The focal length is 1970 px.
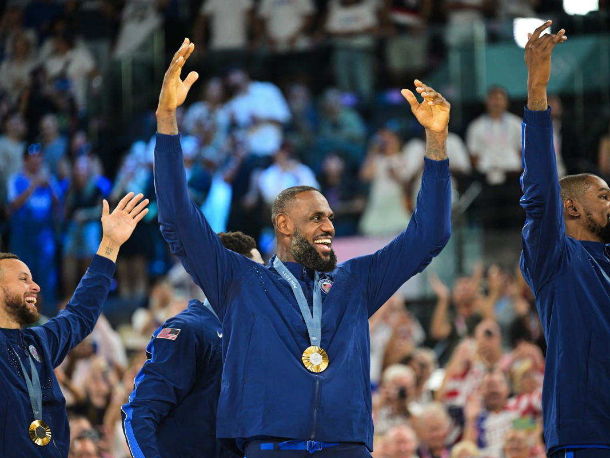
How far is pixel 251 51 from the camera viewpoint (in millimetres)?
21798

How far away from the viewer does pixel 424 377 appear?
14741 mm

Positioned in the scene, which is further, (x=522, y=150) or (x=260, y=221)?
(x=260, y=221)

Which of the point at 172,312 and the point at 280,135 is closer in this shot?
the point at 172,312

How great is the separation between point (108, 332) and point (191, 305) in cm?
848

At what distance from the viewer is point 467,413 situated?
13.5 m

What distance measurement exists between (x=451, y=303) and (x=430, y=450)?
3855 mm

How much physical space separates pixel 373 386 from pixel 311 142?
5023mm

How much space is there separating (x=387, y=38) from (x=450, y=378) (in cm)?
647

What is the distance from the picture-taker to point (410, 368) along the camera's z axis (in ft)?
48.2

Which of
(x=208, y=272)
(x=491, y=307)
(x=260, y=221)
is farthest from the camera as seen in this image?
(x=260, y=221)

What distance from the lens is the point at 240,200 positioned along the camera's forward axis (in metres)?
19.5

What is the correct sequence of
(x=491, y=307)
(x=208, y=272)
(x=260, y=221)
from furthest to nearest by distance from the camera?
1. (x=260, y=221)
2. (x=491, y=307)
3. (x=208, y=272)

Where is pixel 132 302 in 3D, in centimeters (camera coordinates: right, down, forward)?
(-165, 70, 1883)

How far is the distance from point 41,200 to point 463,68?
14.3ft

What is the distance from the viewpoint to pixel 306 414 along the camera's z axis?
6414 mm

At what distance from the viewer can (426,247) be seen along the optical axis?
719cm

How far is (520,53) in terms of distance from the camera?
1820 cm

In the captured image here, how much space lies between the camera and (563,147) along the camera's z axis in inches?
696

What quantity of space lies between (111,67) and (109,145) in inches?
47.4

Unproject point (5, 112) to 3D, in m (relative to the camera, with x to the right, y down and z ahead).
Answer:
(-3.16, -1.23, 20.77)

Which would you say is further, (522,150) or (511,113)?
(511,113)

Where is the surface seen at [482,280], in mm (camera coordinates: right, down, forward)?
(1514, 442, 16794)
